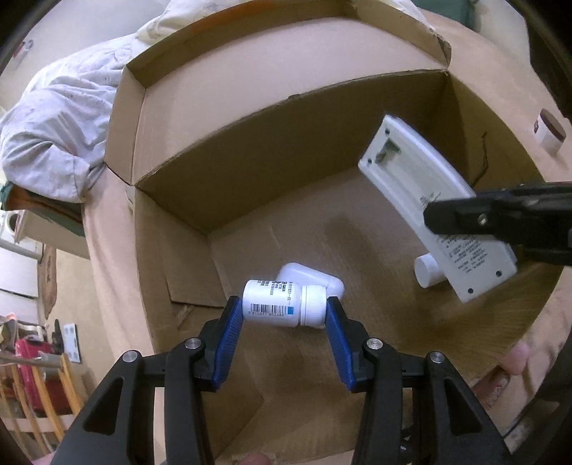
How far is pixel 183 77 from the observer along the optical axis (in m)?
0.156

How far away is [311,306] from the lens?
11.0cm

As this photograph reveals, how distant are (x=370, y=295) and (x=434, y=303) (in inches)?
2.42

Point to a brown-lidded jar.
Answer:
[551, 134]

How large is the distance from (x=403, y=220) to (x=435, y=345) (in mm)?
116

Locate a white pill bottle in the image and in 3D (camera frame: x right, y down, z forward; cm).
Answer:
(272, 304), at (-0.6, 3.2, 11.1)

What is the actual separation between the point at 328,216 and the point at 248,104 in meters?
0.118

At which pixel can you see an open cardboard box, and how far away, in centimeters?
(172, 229), 15.4 centimeters

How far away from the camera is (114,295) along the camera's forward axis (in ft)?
0.735

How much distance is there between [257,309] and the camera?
111mm

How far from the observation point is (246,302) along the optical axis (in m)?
0.112

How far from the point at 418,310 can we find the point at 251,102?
0.202m

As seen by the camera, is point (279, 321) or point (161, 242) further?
point (161, 242)

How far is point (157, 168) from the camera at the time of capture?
0.122 metres

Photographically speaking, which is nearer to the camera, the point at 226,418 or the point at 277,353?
the point at 226,418

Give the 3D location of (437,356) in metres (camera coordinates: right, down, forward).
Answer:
(0.060, 0.044, 0.062)

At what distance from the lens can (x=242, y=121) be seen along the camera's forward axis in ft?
0.387

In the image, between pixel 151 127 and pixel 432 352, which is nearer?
pixel 432 352

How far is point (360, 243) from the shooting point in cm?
18.2

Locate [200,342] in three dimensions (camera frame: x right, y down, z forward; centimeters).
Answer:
(-3.2, 3.8, 7.5)

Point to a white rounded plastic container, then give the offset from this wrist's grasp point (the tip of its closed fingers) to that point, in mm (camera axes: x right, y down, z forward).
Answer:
[311,277], offset (22, -9, 34)
